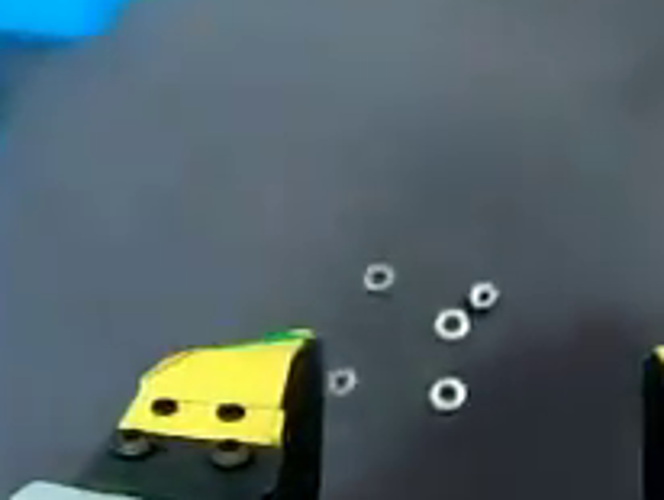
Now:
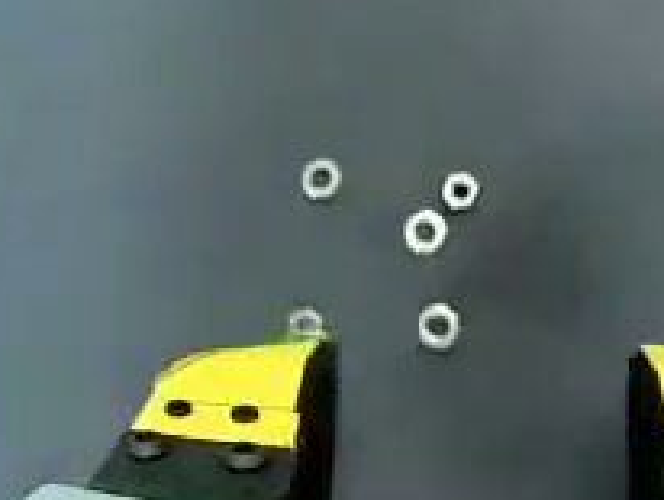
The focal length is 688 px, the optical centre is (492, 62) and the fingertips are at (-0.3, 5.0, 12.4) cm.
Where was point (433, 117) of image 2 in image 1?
[471, 239]
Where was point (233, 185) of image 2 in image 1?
[303, 273]
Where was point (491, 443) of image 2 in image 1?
out of view
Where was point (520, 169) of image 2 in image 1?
[539, 287]
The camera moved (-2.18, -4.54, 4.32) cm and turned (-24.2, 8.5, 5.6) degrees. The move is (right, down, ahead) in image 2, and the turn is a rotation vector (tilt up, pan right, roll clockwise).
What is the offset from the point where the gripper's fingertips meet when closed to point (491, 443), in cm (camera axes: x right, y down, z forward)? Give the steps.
In image 1: out of view, so can't triangulate
Estimated depth ≈ 14.1 cm
Right of the camera ≈ 0.0 cm
Down from the camera ≈ 8.8 cm
Offset = (right, down, depth) - fingertips = (0.0, 8.8, 14.1) - (-0.3, 5.0, 12.4) = (0.3, 3.8, 1.7) cm
Is that point where the fingertips would close? no
